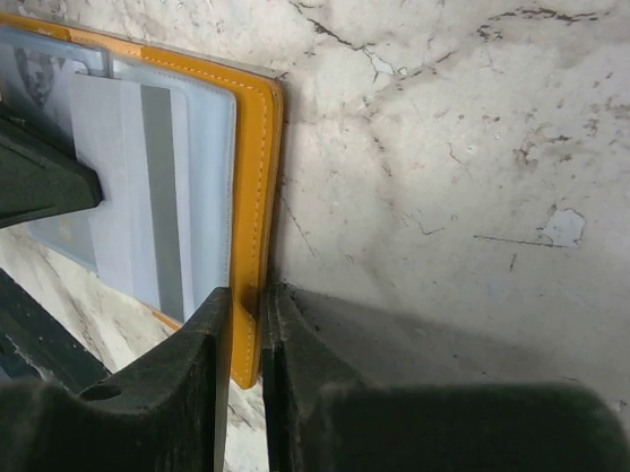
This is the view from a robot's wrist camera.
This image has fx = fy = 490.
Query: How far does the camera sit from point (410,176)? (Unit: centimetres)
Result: 11.1 centimetres.
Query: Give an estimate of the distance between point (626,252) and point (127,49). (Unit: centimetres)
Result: 14.2 centimetres.
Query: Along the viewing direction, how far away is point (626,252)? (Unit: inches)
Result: 3.6 inches.
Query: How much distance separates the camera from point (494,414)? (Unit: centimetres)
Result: 3.4 centimetres.
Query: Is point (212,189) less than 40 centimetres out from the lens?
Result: Yes.
